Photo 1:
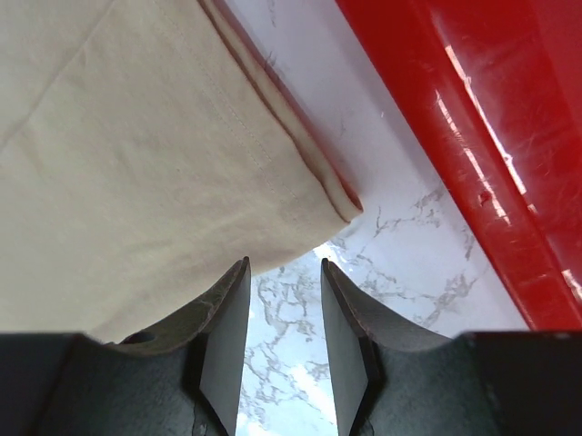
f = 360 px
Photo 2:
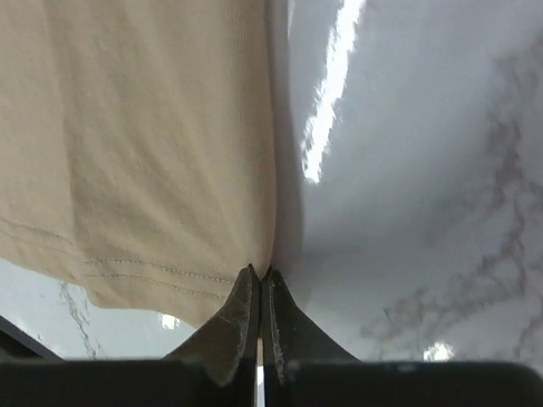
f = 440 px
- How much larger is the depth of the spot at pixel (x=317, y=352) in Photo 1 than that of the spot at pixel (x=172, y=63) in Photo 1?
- Close to 60 mm.
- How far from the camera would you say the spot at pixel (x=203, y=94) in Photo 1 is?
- Somewhere near 166 mm.
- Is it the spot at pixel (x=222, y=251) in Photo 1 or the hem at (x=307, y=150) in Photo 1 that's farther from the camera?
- the spot at pixel (x=222, y=251) in Photo 1
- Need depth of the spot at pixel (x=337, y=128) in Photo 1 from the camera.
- That's 163 mm.
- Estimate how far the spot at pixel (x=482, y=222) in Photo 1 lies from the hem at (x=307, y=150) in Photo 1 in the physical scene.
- About 90 mm.
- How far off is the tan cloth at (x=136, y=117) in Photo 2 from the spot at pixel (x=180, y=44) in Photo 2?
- Just about 34 mm.
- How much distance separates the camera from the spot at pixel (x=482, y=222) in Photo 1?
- Maybe 168 mm.
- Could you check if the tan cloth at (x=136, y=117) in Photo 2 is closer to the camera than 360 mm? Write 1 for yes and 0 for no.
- 1
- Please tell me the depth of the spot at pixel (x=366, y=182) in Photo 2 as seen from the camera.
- Roughly 122 mm from the viewpoint.
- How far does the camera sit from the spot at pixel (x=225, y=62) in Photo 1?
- Around 159 mm.
